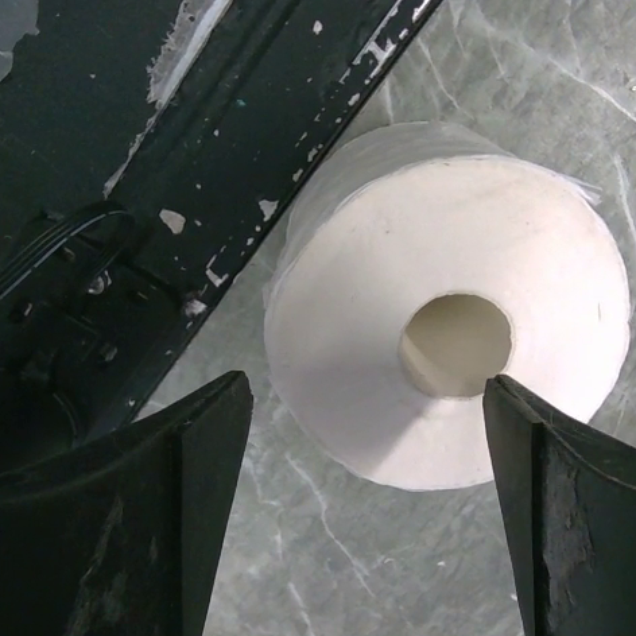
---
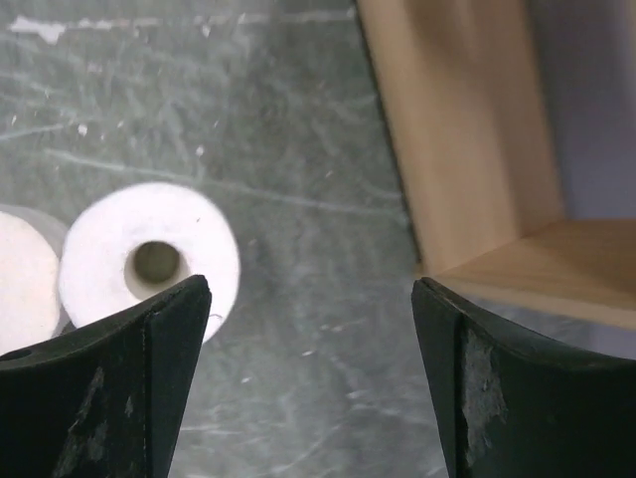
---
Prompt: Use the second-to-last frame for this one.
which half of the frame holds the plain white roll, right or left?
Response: Right.

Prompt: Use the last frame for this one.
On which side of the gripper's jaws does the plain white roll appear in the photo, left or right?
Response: Left.

